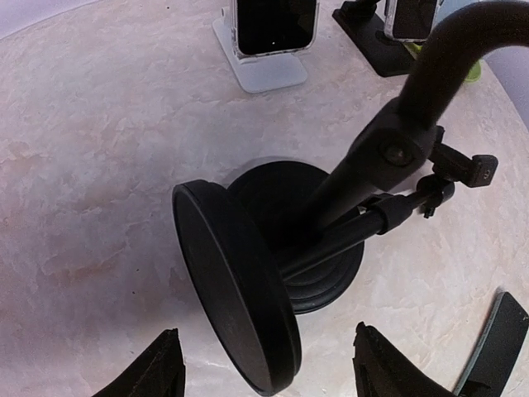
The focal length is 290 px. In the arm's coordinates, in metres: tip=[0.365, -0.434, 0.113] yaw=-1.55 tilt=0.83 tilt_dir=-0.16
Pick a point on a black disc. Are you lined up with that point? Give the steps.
Black disc: at (235, 277)
Where the gripper would land if it went straight down: (268, 343)
Gap right in the image ≈ -0.013 m
Gap up in the image ≈ 0.023 m
Image right, in the arm's axes = (cos(yaw), sin(yaw)) = (cos(-1.55), sin(-1.55)) = (0.021, -1.000)
Image up, in the arm's axes = (-sin(yaw), cos(yaw)) = (1.000, 0.021)
Move = gap right × image right + gap up × image up = -0.013 × (0.021, -1.000) + 0.023 × (1.000, 0.021) = (0.023, 0.013) m
Target = tip + move = (0.365, -0.434) + (0.023, 0.013) = (0.388, -0.421) m
Length of the move = √(0.023² + 0.013²) = 0.026 m
Lined up (within 0.02 m)? 0.026 ≥ 0.02, so no
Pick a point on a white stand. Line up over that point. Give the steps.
White stand: at (273, 72)
Where the gripper would land if it went straight down: (268, 343)
Gap right in the image ≈ 0.027 m
Gap up in the image ≈ 0.213 m
Image right, in the arm's axes = (cos(yaw), sin(yaw)) = (cos(-1.55), sin(-1.55)) = (0.021, -1.000)
Image up, in the arm's axes = (-sin(yaw), cos(yaw)) = (1.000, 0.021)
Move = gap right × image right + gap up × image up = 0.027 × (0.021, -1.000) + 0.213 × (1.000, 0.021) = (0.214, -0.023) m
Target = tip + move = (0.365, -0.434) + (0.214, -0.023) = (0.579, -0.457) m
Length of the move = √(0.214² + (-0.023)²) = 0.215 m
Lined up before moving (within 0.02 m)? 0.215 ≥ 0.02, so no
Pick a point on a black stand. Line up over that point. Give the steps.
Black stand: at (388, 57)
Where the gripper would land if it went straight down: (268, 343)
Gap right in the image ≈ 0.168 m
Gap up in the image ≈ 0.269 m
Image right, in the arm's axes = (cos(yaw), sin(yaw)) = (cos(-1.55), sin(-1.55)) = (0.021, -1.000)
Image up, in the arm's axes = (-sin(yaw), cos(yaw)) = (1.000, 0.021)
Move = gap right × image right + gap up × image up = 0.168 × (0.021, -1.000) + 0.269 × (1.000, 0.021) = (0.273, -0.162) m
Target = tip + move = (0.365, -0.434) + (0.273, -0.162) = (0.638, -0.596) m
Length of the move = √(0.273² + (-0.162)²) = 0.317 m
Lined up before moving (within 0.02 m)? 0.317 ≥ 0.02, so no
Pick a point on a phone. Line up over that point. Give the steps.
Phone: at (269, 26)
Where the gripper would land if it went straight down: (268, 343)
Gap right in the image ≈ 0.013 m
Gap up in the image ≈ 0.216 m
Image right, in the arm's axes = (cos(yaw), sin(yaw)) = (cos(-1.55), sin(-1.55)) = (0.021, -1.000)
Image up, in the arm's axes = (-sin(yaw), cos(yaw)) = (1.000, 0.021)
Move = gap right × image right + gap up × image up = 0.013 × (0.021, -1.000) + 0.216 × (1.000, 0.021) = (0.216, -0.008) m
Target = tip + move = (0.365, -0.434) + (0.216, -0.008) = (0.581, -0.442) m
Length of the move = √(0.216² + (-0.008)²) = 0.216 m
Lined up before moving (within 0.02 m)? 0.216 ≥ 0.02, so no
